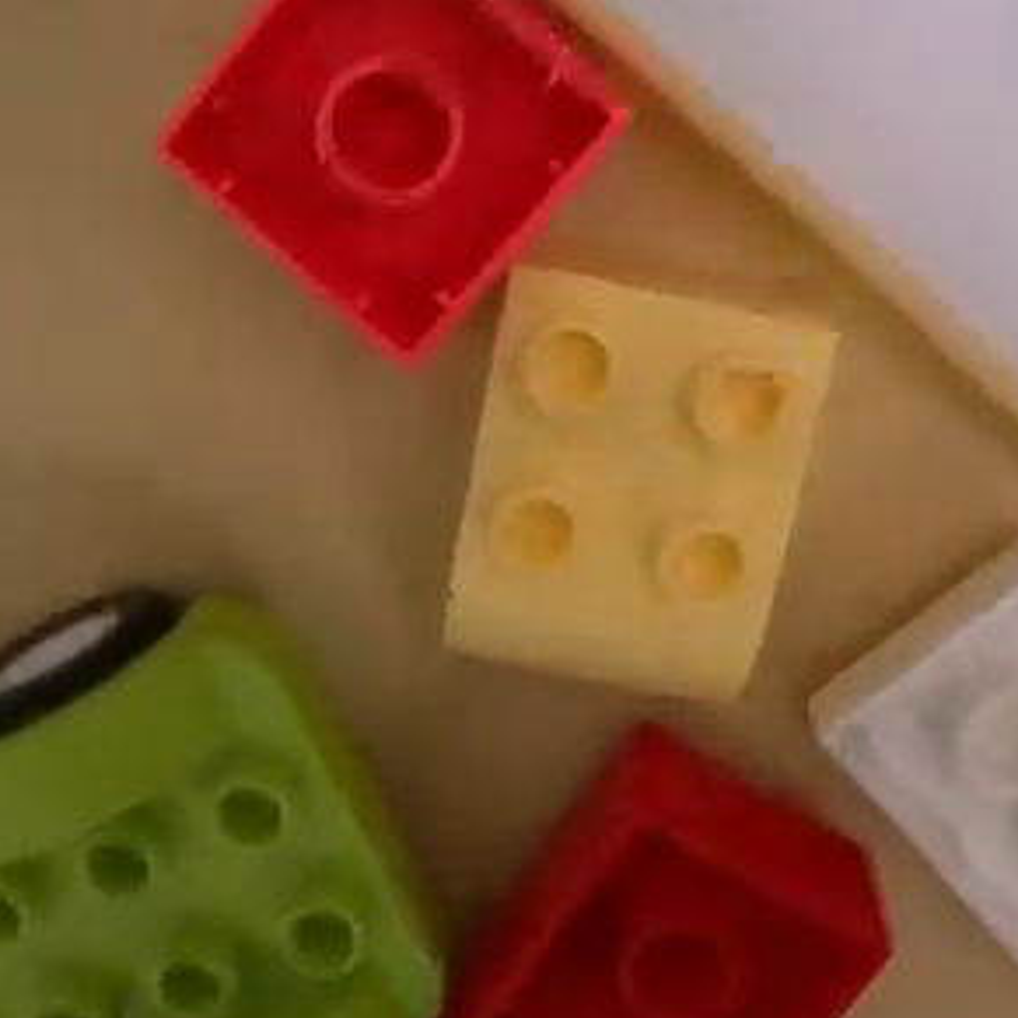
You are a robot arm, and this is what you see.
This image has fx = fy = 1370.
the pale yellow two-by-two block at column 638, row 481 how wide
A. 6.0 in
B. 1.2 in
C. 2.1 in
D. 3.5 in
B. 1.2 in

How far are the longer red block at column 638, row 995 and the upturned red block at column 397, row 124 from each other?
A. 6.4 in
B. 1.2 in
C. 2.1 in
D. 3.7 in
D. 3.7 in

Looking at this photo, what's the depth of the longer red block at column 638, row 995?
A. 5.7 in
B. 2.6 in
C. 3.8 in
A. 5.7 in

